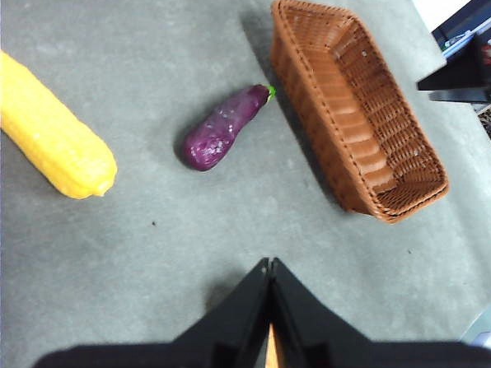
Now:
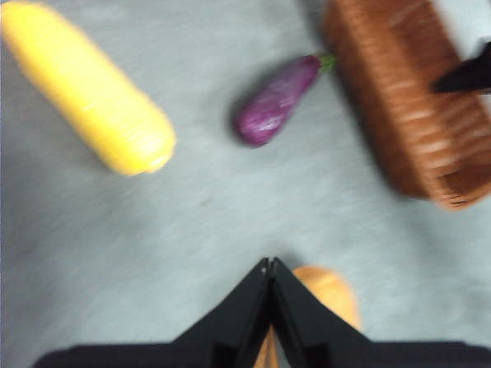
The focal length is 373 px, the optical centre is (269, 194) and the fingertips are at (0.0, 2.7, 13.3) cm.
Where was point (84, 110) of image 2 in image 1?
[33, 138]
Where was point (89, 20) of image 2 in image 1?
[43, 55]
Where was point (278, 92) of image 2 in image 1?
[225, 118]
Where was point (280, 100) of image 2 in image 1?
[228, 125]
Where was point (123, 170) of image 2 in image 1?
[72, 194]
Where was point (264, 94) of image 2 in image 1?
[212, 120]
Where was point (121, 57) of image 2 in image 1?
[75, 88]
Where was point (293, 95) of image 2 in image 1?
[241, 120]
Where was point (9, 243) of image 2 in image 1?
out of view
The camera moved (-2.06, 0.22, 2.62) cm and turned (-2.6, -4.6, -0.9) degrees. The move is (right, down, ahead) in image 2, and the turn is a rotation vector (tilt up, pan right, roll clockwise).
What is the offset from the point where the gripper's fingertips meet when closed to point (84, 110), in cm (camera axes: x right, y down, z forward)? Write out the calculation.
Match in image 1: (33, 138)
Lens distortion: small, but the point shifts too little to triangulate reliably
Depth: about 23.0 cm
Right of the camera = (x - centre x) * depth / focal length = (84 - 269) * 23.0 / 373 = -11.4 cm
Down from the camera = (y - centre y) * depth / focal length = (110 - 194) * 23.0 / 373 = -5.2 cm
Offset = (right, down, depth) - fingertips = (-11.4, -5.2, 23.0) - (0.0, 2.7, 13.3) = (-11.4, -7.9, 9.7) cm
Between the fingers? no
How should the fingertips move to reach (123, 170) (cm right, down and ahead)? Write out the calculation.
Match in image 1: (72, 194)
Lens distortion: small
Without the rotation = (72, 194) rotated by (2.6, 4.6, 0.9) degrees = (109, 175)
Parallax in x = 109 - 123 = -14 px
Pixels from centre = 109 - 269 = -160 px
Depth = (focal length * move right - pixels from centre * move ahead) / parallax = (373 * (-2.06) - (-160) * 2.62) / (-14) = (-768.38 - (-419.2)) / (-14) = -349.18 / (-14) = 24.9 cm
Right of the camera = (x - centre x) * depth / focal length = (123 - 269) * 24.9 / 373 = -9.7 cm
Down from the camera = (y - centre y) * depth / focal length = (170 - 194) * 24.9 / 373 = -1.6 cm
Offset = (right, down, depth) - fingertips = (-9.7, -1.6, 24.9) - (0.0, 2.7, 13.3) = (-9.7, -4.3, 11.6) cm
Between the fingers? no
